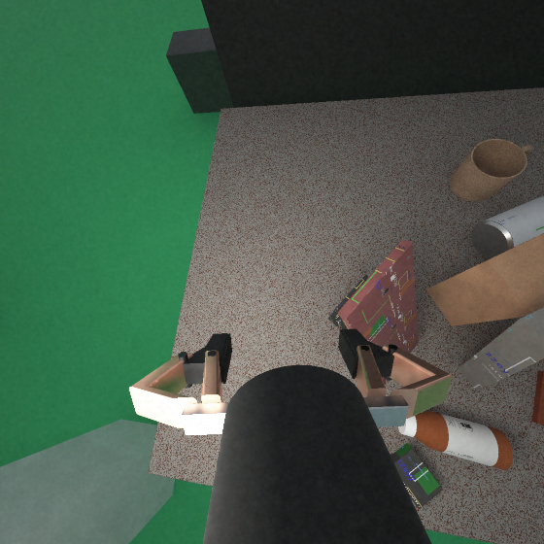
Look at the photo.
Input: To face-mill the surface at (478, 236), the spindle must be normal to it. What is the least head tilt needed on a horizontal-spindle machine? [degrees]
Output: 0°
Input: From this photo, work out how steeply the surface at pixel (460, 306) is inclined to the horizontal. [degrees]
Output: 90°
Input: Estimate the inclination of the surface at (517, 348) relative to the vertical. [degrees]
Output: 0°
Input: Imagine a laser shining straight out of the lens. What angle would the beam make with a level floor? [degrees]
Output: 71°
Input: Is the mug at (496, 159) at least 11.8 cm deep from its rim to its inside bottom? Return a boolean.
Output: false
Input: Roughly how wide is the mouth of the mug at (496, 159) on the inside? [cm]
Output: 7.4 cm
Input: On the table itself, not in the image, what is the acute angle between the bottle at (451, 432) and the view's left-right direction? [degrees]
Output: 13°
